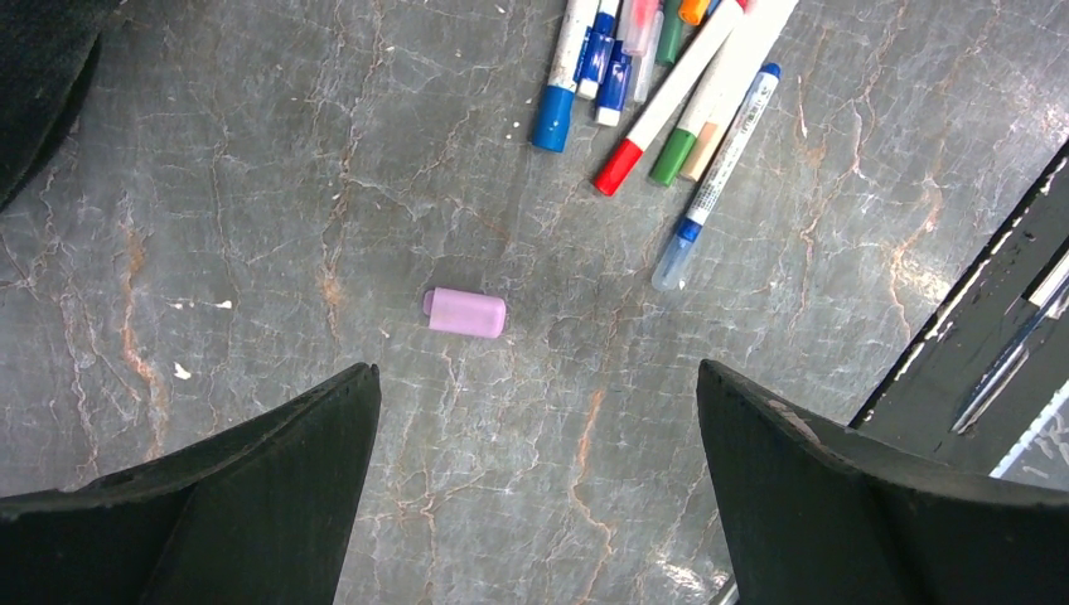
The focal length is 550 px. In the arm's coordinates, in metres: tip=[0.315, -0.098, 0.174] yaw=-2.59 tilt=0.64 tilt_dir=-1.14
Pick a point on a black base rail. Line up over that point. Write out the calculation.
Black base rail: pixel (997, 328)
Spot straight below the gripper: (511, 266)
Error right in the picture ≈ 0.323 m
Error up in the picture ≈ -0.051 m
Picture right, in the arm's axes = (cos(yaw), sin(yaw)) = (cos(-2.59), sin(-2.59)) = (-0.852, -0.524)
Picture up, in the arm's axes = (-sin(yaw), cos(yaw)) = (0.524, -0.852)
Move = error right · picture right + error up · picture up = 0.323 · (-0.852, -0.524) + (-0.051) · (0.524, -0.852) = (-0.302, -0.126) m
Goal = tip + move = (0.315, -0.098) + (-0.302, -0.126) = (0.013, -0.224) m
Length of the move = √((-0.302)² + (-0.126)²) = 0.327 m
Lined up to begin with (within 0.02 m)? 0.327 ≥ 0.02, so no
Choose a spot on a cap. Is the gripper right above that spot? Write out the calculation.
Cap: pixel (464, 313)
Spot straight below the gripper: (511, 266)
Error right in the picture ≈ -0.026 m
Error up in the picture ≈ -0.021 m
Picture right, in the arm's axes = (cos(yaw), sin(yaw)) = (cos(-2.59), sin(-2.59)) = (-0.852, -0.524)
Picture up, in the arm's axes = (-sin(yaw), cos(yaw)) = (0.524, -0.852)
Move = error right · picture right + error up · picture up = -0.026 · (-0.852, -0.524) + (-0.021) · (0.524, -0.852) = (0.011, 0.032) m
Goal = tip + move = (0.315, -0.098) + (0.011, 0.032) = (0.326, -0.066) m
Length of the move = √(0.011² + 0.032²) = 0.034 m
Lined up (within 0.02 m)? 0.034 ≥ 0.02, so no
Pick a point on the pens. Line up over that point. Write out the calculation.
Pens: pixel (668, 90)
Spot straight below the gripper: (511, 266)
Error right in the picture ≈ 0.085 m
Error up in the picture ≈ 0.094 m
Picture right, in the arm's axes = (cos(yaw), sin(yaw)) = (cos(-2.59), sin(-2.59)) = (-0.852, -0.524)
Picture up, in the arm's axes = (-sin(yaw), cos(yaw)) = (0.524, -0.852)
Move = error right · picture right + error up · picture up = 0.085 · (-0.852, -0.524) + 0.094 · (0.524, -0.852) = (-0.023, -0.125) m
Goal = tip + move = (0.315, -0.098) + (-0.023, -0.125) = (0.292, -0.223) m
Length of the move = √((-0.023)² + (-0.125)²) = 0.127 m
Lined up to begin with (within 0.02 m)? 0.127 ≥ 0.02, so no
